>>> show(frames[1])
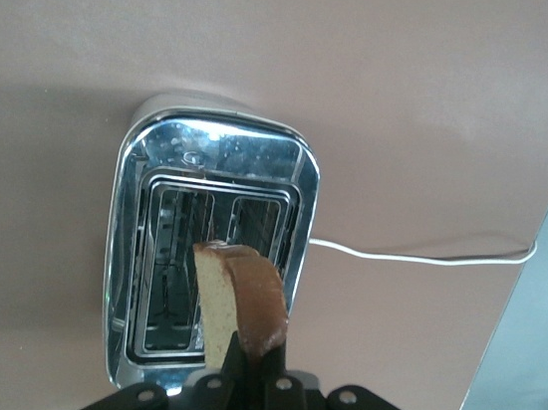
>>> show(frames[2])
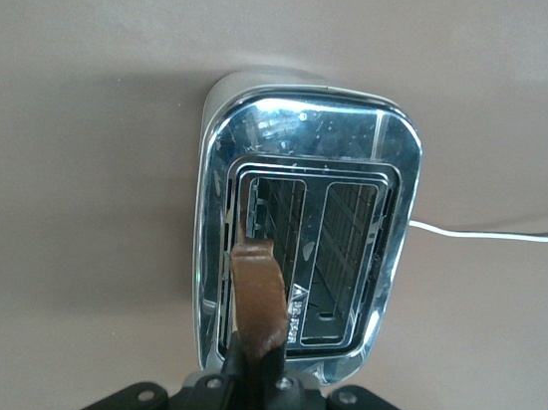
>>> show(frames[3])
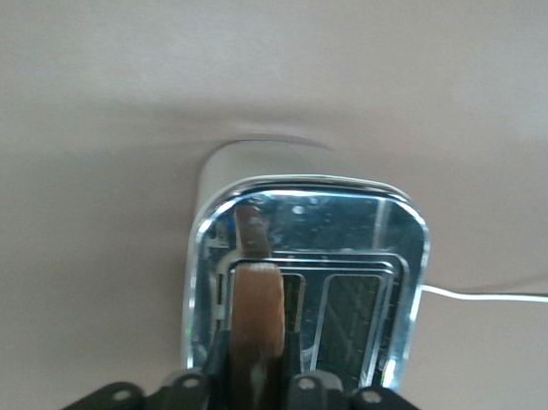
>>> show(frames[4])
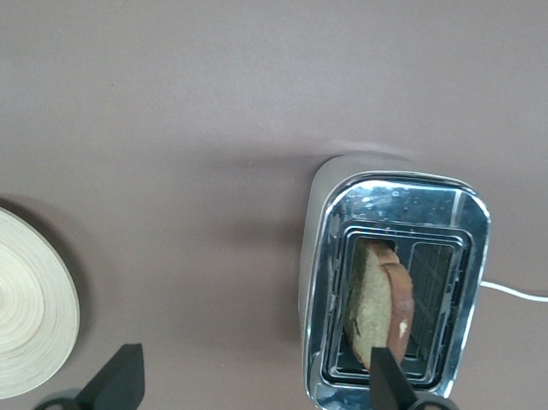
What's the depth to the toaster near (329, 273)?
It's 34.7 centimetres away.
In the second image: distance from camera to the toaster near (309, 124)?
About 24.1 centimetres.
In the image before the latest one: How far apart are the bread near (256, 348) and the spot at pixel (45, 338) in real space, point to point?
About 37.8 centimetres apart.
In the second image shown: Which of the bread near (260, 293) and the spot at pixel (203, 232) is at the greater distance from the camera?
The spot at pixel (203, 232) lies farther out.
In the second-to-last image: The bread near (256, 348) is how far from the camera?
I'd estimate 13.8 centimetres.
